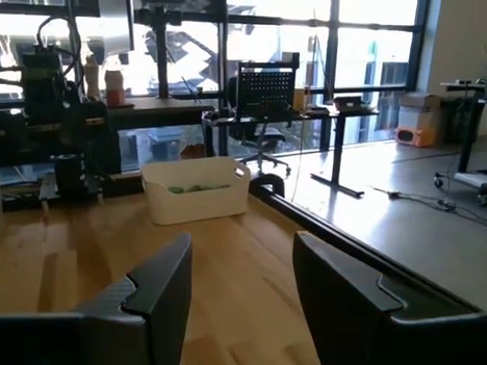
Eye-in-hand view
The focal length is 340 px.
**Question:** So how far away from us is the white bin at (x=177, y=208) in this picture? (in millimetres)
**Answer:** About 595 mm from the camera.

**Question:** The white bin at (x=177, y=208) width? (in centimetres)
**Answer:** Roughly 18.8 cm.

